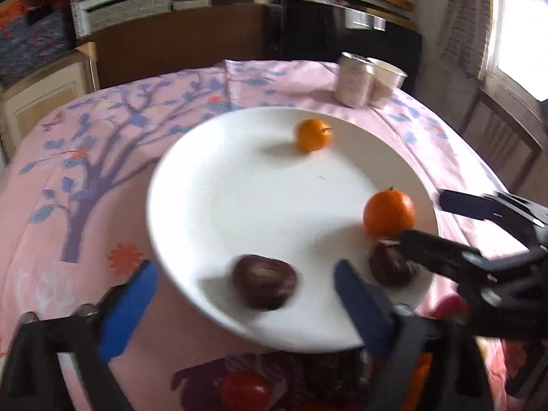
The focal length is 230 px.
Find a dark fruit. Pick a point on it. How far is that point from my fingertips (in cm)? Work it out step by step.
Where the fingertips would meet: at (244, 260), depth ~ 13.1 cm
Dark fruit: at (266, 282), depth ~ 13.0 cm
Forward = object depth - fingertip depth = 13.0 - 13.1 = -0.1 cm
Right of the fingertips ~ 1.3 cm
Down from the fingertips ~ 1.4 cm
Total distance = sqrt(forward**2 + right**2 + down**2) = sqrt((-0.1)**2 + 1.3**2 + 1.4**2) = 1.9 cm
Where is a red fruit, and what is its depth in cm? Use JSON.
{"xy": [245, 391], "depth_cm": 9.5}
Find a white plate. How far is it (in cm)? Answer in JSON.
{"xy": [234, 188], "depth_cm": 21.6}
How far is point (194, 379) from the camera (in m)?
0.116
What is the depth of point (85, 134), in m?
0.298
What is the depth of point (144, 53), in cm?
80.9
